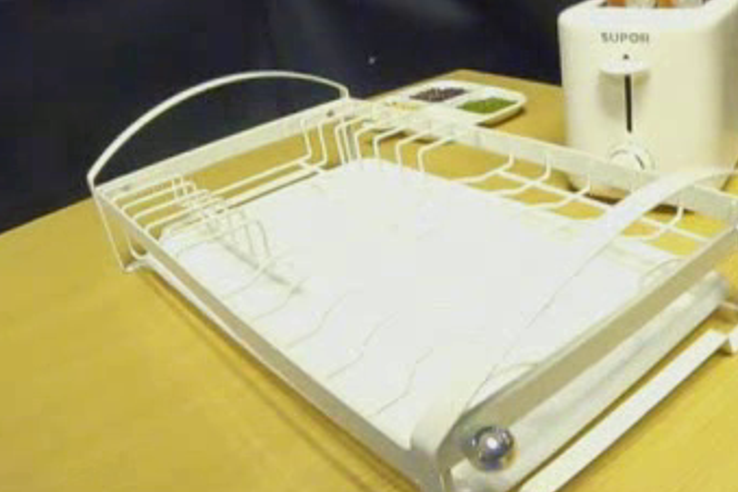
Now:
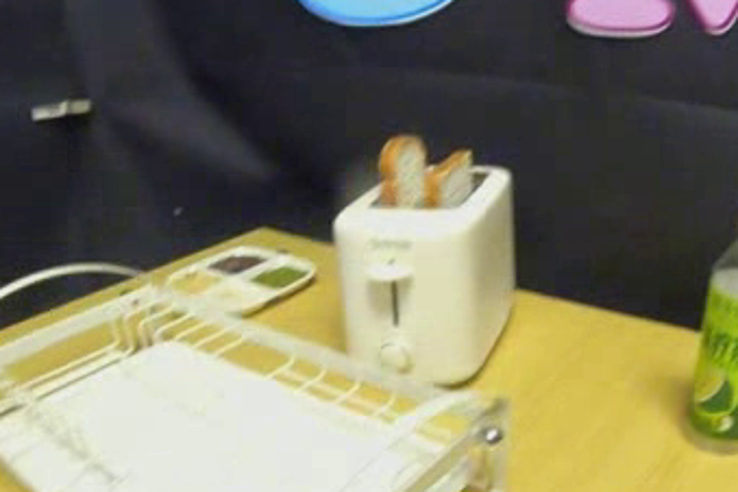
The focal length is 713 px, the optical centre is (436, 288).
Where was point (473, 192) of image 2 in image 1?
[708, 0]
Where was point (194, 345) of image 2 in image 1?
[395, 157]
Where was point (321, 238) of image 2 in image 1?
[531, 85]
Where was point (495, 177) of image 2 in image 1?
out of view
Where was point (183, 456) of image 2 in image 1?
[381, 275]
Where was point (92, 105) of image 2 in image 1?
out of view
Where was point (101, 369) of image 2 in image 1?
[290, 183]
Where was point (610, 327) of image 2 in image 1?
out of view
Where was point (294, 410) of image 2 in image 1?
[512, 232]
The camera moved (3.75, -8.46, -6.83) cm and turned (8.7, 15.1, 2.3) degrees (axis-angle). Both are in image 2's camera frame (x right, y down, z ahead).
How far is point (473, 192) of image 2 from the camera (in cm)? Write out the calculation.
Same point in image 1: (708, 0)
Lens distortion: too large to triangulate
Estimated depth ~ 64.8 cm
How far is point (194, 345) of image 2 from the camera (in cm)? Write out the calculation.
Same point in image 1: (395, 157)
Lens distortion: too large to triangulate
Estimated depth ~ 68.7 cm
